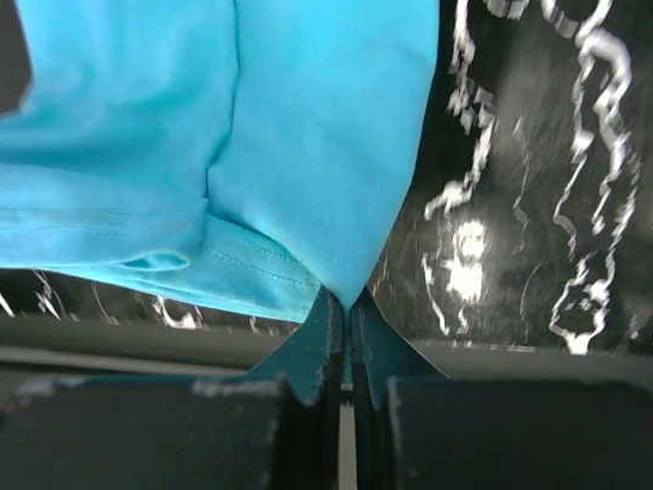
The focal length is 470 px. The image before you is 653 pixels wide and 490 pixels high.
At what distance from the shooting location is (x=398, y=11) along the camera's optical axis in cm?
17.7

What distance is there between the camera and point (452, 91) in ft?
0.631

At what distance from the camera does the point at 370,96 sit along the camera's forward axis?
0.183 m

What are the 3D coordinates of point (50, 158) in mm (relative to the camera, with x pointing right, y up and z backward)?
(-106, 33, -185)

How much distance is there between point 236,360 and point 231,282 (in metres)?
0.110

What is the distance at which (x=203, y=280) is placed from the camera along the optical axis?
0.184 meters

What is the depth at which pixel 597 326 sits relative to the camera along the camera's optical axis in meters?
0.214

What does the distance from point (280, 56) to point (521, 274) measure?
5.69 inches

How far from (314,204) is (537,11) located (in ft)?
0.374

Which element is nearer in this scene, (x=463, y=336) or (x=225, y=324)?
(x=463, y=336)

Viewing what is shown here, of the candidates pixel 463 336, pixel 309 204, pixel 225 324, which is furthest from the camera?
pixel 225 324

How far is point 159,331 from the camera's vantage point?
11.03 inches

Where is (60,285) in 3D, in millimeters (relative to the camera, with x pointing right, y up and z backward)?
(-157, -24, -285)

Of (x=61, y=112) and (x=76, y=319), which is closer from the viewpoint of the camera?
(x=61, y=112)

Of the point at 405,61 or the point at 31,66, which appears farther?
the point at 31,66

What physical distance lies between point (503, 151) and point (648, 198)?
0.063 m

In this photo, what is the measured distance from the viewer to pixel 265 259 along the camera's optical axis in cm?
18.1

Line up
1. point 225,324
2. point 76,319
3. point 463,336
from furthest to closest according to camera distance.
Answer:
1. point 76,319
2. point 225,324
3. point 463,336

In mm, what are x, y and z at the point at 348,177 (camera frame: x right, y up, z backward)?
(8, 26, -179)

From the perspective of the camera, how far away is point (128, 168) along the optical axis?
19.2 centimetres

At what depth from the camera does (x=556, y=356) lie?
0.740 ft

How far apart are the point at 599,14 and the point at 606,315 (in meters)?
0.130

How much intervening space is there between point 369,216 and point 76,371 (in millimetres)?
243
